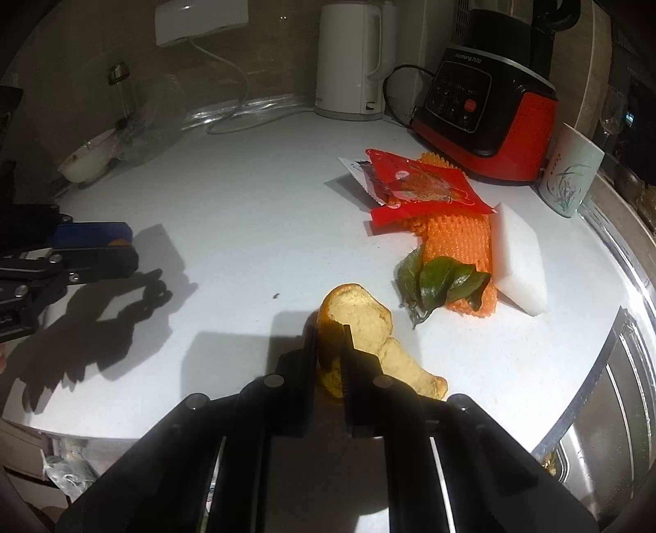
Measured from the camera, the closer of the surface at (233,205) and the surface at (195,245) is the surface at (195,245).
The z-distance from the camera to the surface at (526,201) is 0.280 m.
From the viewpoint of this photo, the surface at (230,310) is 0.167 m away.
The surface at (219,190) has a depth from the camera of 0.265 m.
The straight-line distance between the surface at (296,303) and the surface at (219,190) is 0.181 m.
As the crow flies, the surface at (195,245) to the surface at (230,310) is 0.084 m.
